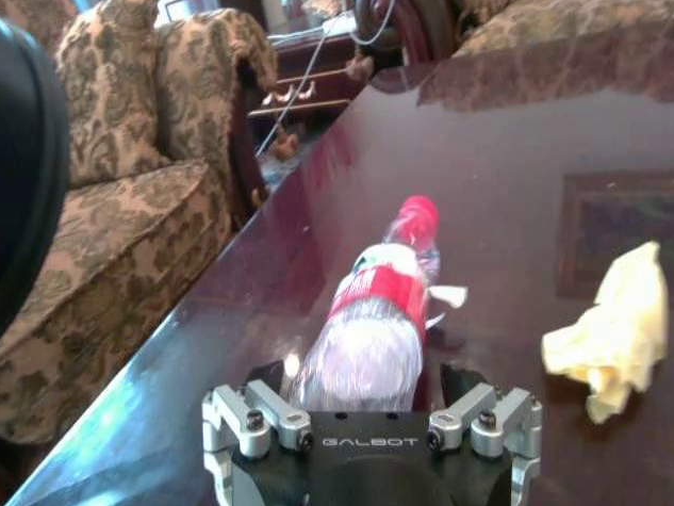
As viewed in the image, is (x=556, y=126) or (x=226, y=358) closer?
(x=226, y=358)

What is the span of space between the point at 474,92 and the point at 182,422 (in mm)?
545

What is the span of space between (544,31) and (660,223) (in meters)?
0.905

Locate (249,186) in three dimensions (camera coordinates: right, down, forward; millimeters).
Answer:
(-255, -145, 1012)

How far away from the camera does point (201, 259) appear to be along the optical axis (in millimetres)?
829

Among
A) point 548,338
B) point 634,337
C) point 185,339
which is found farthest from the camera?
point 185,339

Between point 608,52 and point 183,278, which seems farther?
point 183,278

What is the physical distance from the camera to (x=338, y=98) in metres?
1.433

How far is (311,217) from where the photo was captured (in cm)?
39.9

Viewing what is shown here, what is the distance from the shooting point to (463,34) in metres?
1.126

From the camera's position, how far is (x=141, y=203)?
75.1 centimetres

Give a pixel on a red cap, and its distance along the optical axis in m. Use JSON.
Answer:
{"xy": [420, 212], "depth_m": 0.270}

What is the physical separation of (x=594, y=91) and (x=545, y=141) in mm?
139

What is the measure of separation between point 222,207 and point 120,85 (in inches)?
13.33

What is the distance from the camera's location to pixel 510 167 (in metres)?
0.369

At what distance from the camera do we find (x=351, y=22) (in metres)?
1.264

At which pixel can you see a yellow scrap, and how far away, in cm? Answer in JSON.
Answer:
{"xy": [613, 328], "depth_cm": 17.7}

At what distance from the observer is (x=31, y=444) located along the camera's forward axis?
57.3cm

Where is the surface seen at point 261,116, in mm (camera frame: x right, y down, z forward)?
(-351, -474, 1611)

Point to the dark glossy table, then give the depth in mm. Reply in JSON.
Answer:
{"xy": [508, 135], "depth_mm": 425}
